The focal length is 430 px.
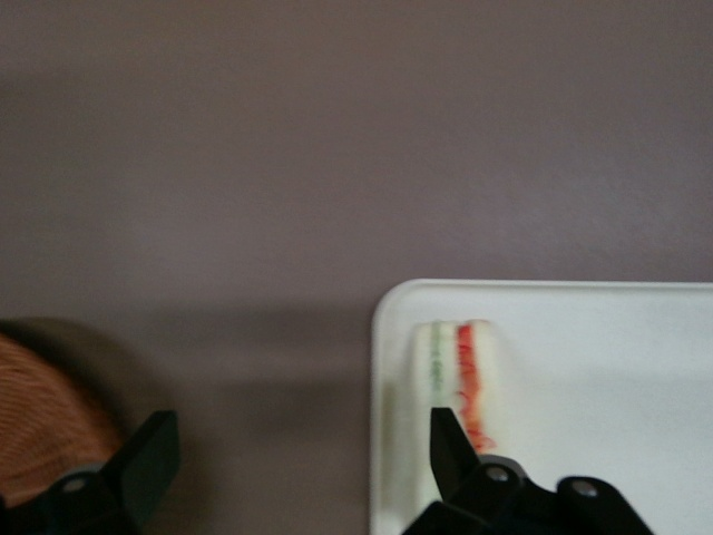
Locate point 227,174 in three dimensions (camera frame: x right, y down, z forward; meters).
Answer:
(-0.095, -0.071, 0.311)

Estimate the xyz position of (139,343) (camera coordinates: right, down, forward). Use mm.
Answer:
(-162, 52, 318)

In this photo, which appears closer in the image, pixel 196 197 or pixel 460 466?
pixel 460 466

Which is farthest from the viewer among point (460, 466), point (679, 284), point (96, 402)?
point (96, 402)

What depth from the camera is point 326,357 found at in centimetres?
30.2

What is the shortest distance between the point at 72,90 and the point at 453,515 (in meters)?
0.39

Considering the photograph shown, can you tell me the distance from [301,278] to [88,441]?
0.18 meters

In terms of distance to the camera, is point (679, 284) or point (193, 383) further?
point (193, 383)

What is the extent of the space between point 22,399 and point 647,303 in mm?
428

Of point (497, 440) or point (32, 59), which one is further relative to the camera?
point (32, 59)

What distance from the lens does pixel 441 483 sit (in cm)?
13.0

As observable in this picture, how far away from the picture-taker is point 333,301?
0.30m

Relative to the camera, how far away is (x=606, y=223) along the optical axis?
0.28 m

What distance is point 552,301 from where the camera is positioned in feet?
0.93

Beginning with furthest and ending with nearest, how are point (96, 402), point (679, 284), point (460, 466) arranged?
point (96, 402)
point (679, 284)
point (460, 466)

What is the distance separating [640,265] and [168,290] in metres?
0.32

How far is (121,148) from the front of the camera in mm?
320

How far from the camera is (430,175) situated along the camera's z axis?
294 mm

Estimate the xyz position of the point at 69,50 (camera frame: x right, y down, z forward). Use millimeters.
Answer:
(-220, -169, 326)

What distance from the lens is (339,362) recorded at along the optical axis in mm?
301

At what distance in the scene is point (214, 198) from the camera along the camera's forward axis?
31.2cm

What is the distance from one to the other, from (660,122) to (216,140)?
300mm

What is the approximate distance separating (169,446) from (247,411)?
174mm
